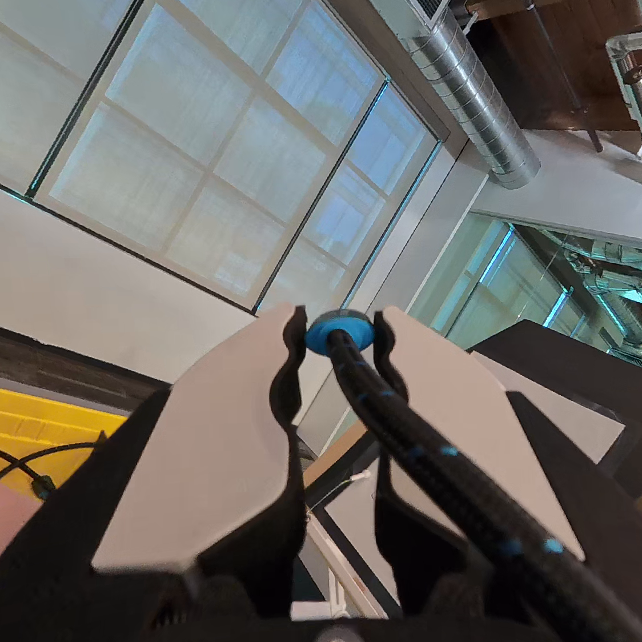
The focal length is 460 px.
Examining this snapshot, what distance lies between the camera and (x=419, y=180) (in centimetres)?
386.6

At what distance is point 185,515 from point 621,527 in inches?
2.55

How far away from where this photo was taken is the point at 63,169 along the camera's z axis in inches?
105.90

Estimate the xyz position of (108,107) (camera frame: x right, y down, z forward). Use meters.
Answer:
(-1.177, -1.184, 2.710)

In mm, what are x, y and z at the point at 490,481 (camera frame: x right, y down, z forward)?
(25, 24, 66)

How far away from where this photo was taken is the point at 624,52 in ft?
7.416

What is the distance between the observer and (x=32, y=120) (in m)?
2.560

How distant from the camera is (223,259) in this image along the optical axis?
10.881ft

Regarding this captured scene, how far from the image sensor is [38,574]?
63 mm

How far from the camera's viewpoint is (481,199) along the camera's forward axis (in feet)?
12.328

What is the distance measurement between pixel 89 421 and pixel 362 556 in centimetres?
38.5

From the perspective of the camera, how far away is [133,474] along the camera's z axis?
0.254 feet

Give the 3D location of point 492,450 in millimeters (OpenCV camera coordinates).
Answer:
(30, 23, 78)

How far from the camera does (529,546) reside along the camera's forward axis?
0.061 metres
